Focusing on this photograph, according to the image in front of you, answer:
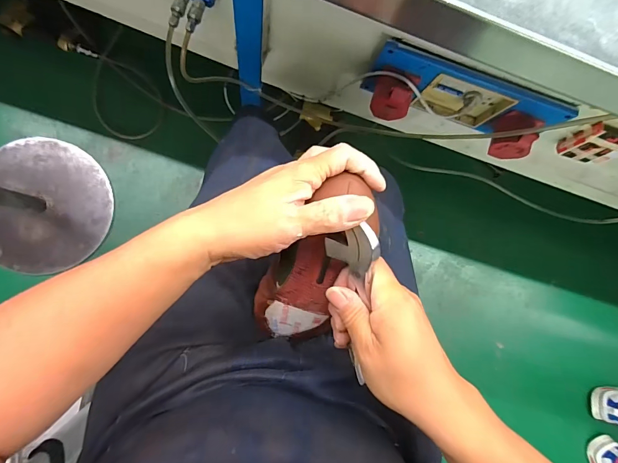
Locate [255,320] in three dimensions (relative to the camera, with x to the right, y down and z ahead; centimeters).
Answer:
(-6.2, 10.5, 41.9)

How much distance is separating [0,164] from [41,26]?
36.6cm

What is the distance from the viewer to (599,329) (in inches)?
41.38

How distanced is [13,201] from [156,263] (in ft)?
2.567

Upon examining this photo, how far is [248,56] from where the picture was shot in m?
0.710

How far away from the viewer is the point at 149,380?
36.3 centimetres

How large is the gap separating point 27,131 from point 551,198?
1.392 metres

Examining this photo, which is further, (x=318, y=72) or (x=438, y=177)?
(x=438, y=177)

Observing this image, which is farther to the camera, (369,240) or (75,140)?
(75,140)

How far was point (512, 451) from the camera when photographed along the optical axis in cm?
25.9

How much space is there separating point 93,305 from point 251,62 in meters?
0.630

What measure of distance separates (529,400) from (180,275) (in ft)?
4.013

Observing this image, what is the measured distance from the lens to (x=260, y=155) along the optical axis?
475 millimetres

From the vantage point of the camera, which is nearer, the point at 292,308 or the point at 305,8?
the point at 292,308

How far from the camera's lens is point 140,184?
938mm

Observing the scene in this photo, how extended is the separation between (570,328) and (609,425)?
28.8 centimetres

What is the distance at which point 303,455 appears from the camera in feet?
0.869

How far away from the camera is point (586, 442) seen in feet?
3.468

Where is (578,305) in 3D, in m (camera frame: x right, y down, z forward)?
(0.788, 0.218, 1.045)

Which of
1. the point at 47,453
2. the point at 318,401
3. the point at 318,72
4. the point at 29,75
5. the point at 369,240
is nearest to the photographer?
the point at 369,240

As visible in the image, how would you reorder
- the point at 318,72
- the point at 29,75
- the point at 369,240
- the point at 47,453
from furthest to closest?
the point at 29,75 > the point at 318,72 > the point at 47,453 > the point at 369,240

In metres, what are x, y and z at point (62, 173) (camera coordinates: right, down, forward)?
(-0.629, -0.148, 0.911)

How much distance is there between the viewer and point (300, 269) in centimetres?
34.0
